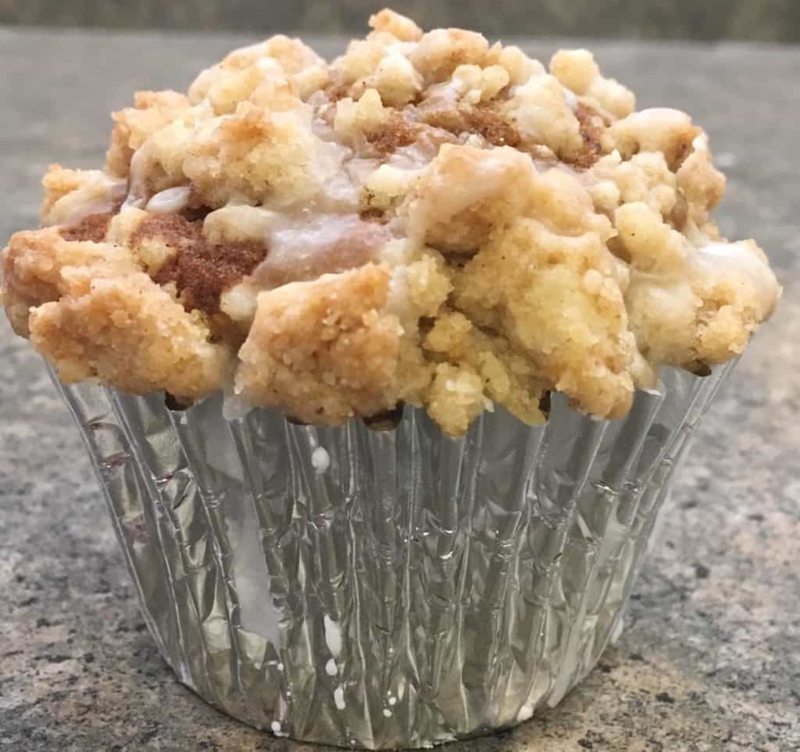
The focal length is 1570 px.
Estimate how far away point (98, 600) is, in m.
0.205
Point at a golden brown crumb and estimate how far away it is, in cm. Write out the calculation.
Position in the image: (323, 349)
Edge pixels: (243, 393), (391, 315)
Size in the image = sqrt((391 - 243)^2 + (393 - 315)^2) = 167 px
Physical size ≈ 1.6 cm
Depth = focal length * physical size / size in the image = 1570 * 1.6 / 167 = 15.0 cm
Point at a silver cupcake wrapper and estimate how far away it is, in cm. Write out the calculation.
Position in the image: (382, 553)
Edge pixels: (128, 557), (641, 553)
Size in the image = sqrt((641 - 128)^2 + (557 - 553)^2) = 513 px
Physical size ≈ 5.7 cm
Depth = focal length * physical size / size in the image = 1570 * 5.7 / 513 = 17.4 cm
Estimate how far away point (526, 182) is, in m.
0.159
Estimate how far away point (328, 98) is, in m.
0.179
